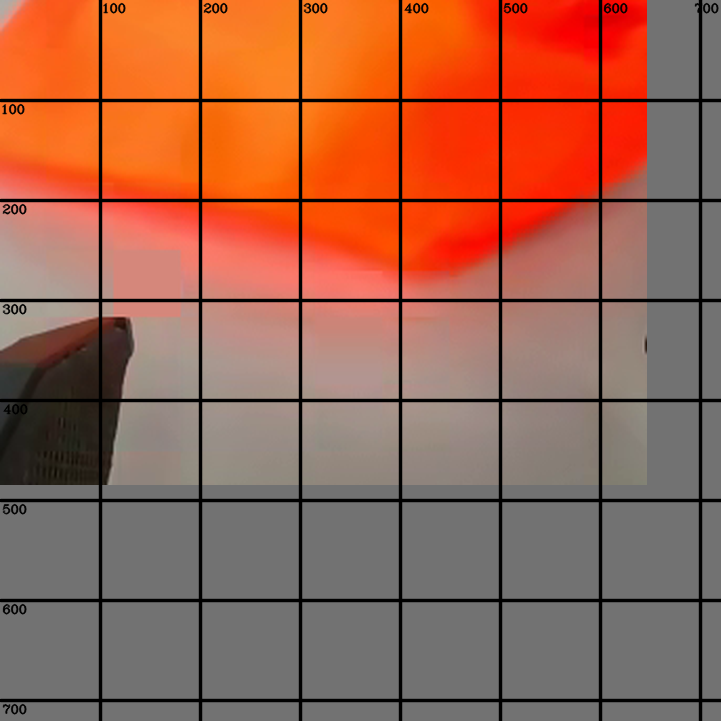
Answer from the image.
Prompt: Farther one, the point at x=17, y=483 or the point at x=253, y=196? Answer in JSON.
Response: {"value": "point at x=253, y=196"}

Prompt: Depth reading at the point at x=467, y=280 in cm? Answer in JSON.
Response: {"value_cm": 14.7}

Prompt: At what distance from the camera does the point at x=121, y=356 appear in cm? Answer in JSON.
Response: {"value_cm": 9.4}

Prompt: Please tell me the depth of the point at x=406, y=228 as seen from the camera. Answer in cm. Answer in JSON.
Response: {"value_cm": 15.2}

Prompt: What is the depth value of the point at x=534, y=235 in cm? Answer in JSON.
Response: {"value_cm": 15.5}

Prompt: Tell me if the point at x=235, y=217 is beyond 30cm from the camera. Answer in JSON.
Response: {"value": false}

